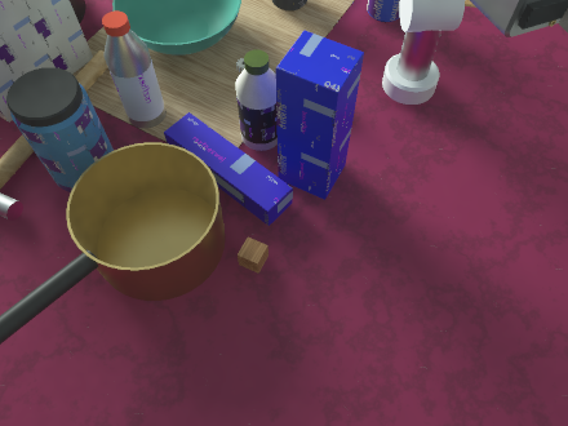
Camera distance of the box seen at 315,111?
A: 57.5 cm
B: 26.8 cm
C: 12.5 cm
A
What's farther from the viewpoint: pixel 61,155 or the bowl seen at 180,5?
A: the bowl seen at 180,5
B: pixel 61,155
A
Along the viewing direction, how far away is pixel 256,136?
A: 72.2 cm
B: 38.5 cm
A
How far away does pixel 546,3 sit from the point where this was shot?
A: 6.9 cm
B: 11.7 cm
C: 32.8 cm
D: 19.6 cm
C
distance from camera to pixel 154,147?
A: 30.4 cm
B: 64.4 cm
B
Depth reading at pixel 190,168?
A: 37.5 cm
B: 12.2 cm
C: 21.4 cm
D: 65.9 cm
D
